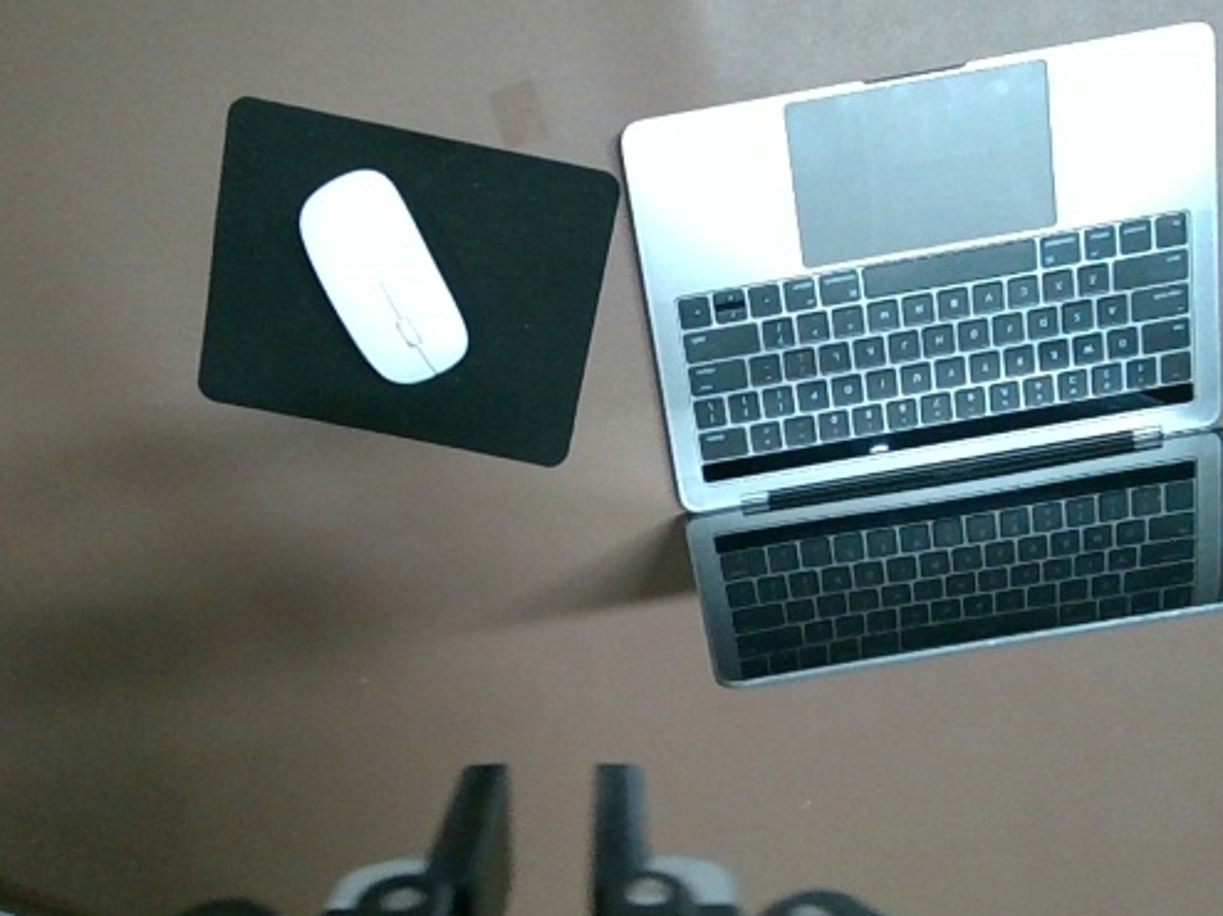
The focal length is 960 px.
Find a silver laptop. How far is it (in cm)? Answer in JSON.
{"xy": [932, 276], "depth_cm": 50.3}
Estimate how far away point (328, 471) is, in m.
0.537
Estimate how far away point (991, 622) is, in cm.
36.2
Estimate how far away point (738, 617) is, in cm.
40.6
